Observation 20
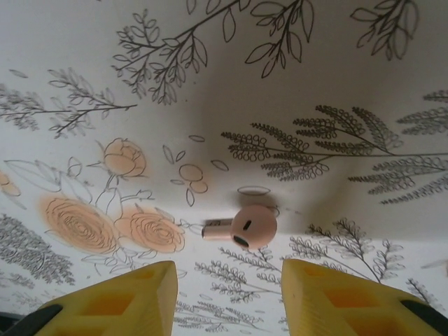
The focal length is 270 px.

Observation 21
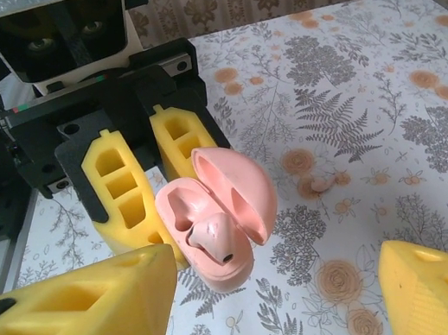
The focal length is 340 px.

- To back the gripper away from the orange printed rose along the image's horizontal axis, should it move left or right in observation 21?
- left
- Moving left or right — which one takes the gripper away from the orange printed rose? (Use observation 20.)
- right
